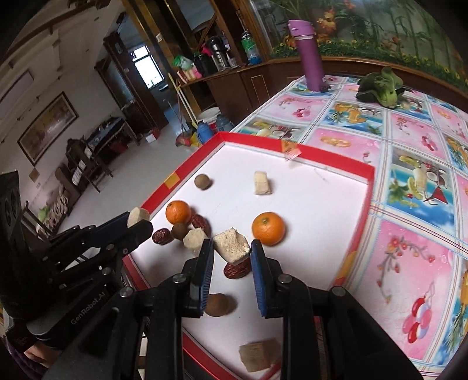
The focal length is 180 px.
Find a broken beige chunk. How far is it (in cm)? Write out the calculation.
Pixel: (231, 244)
Endpoints: (222, 232), (242, 261)
Apparent size = √((242 - 222)² + (261 - 232)²) = 35 px
Actual size ≈ 2.4 cm
Depth = focal length × actual size / apparent size = 180 × 2.4 / 35 = 12.3 cm
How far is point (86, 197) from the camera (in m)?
2.722
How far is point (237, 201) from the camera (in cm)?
22.7
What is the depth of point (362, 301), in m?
0.108
